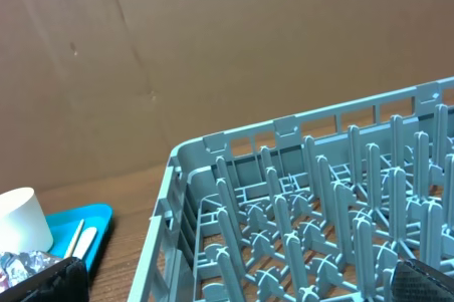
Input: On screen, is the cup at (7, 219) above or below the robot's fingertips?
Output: In the shot, the cup at (7, 219) is above the robot's fingertips.
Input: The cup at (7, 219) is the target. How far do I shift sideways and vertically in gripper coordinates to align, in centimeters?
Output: It's 28 centimeters to the left and 16 centimeters down.
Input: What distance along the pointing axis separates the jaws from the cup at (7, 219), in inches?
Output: 10 inches ahead.
